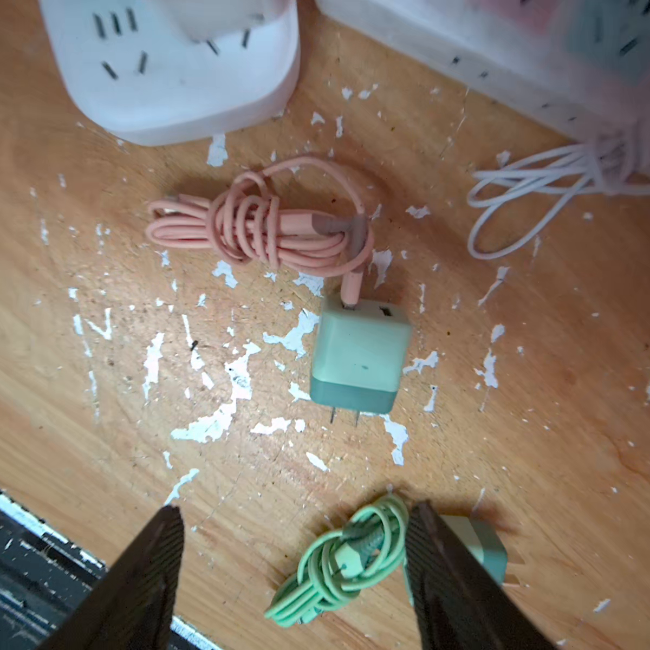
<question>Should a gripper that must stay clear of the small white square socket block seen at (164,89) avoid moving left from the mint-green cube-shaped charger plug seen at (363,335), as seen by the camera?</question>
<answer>Yes</answer>
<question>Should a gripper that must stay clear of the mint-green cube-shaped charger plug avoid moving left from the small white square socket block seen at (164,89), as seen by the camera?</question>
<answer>No</answer>
